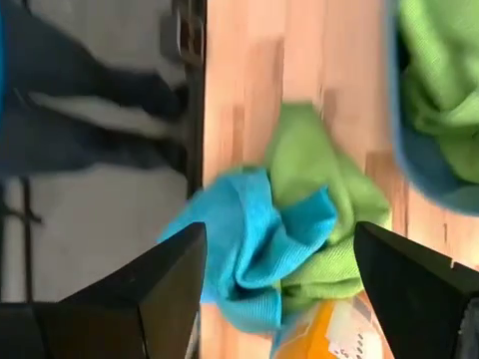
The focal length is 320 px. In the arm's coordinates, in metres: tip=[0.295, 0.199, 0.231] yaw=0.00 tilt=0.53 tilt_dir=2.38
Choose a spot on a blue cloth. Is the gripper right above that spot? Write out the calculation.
Blue cloth: pixel (262, 240)
Spot straight below the gripper: (351, 199)
Gap right in the image ~ -0.063 m
Gap up in the image ~ -0.032 m
Image right, in the arm's axes = (cos(yaw), sin(yaw)) = (cos(0.00), sin(0.00)) = (1.000, 0.000)
Image up, in the arm's axes = (-sin(yaw), cos(yaw)) = (0.000, 1.000)
Move = gap right * image right + gap up * image up = -0.063 * (1.000, 0.000) + (-0.032) * (0.000, 1.000) = (-0.063, -0.032) m
Goal = tip + move = (0.295, 0.199) + (-0.063, -0.032) = (0.232, 0.167) m
Distance to move = sqrt((-0.063)**2 + (-0.032)**2) = 0.071 m
Lined up (within 0.02 m)? 0.071 >= 0.02, so no
